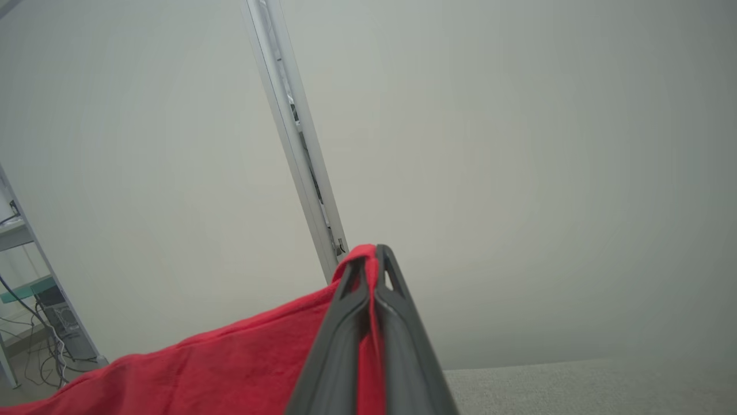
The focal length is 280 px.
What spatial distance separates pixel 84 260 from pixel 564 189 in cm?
130.2

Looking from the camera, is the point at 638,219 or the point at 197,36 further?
the point at 197,36

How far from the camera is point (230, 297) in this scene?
745mm

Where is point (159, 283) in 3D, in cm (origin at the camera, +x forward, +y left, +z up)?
(80.1, 59.3, -15.0)

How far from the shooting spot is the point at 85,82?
67.5 cm

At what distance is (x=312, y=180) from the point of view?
0.605m

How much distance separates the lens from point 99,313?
0.922 m

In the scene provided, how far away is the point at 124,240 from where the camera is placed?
0.792 m

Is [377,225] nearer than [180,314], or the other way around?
[377,225]

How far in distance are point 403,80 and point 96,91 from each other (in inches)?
29.88

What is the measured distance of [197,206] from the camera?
2.270ft

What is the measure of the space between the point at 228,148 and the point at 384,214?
0.376 meters

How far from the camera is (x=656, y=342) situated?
19.87 inches

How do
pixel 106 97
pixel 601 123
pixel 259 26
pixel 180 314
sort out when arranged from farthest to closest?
pixel 180 314
pixel 106 97
pixel 259 26
pixel 601 123

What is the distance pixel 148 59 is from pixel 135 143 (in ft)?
0.657

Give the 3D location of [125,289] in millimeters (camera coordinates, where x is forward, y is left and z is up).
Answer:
(849, 740, -178)

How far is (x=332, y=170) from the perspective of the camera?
590 mm

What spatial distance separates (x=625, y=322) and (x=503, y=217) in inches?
11.92

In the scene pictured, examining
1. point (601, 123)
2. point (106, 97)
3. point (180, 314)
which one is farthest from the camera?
point (180, 314)

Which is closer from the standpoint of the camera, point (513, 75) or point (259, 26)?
point (513, 75)

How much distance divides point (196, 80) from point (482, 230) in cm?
67.1

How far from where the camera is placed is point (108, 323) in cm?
92.2

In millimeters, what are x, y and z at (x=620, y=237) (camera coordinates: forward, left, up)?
(477, -437, -12)
